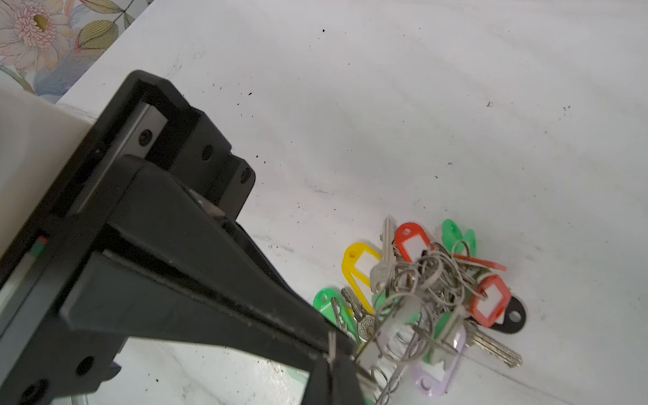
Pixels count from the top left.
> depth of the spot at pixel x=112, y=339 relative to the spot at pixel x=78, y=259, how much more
roughly 32 millimetres
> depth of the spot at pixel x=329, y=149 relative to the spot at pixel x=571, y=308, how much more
roughly 105 millimetres
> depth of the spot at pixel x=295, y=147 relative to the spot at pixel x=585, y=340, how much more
roughly 129 millimetres
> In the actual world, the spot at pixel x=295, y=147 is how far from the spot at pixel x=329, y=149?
roughly 36 millimetres
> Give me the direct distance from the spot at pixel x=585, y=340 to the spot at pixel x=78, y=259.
roughly 247 millimetres
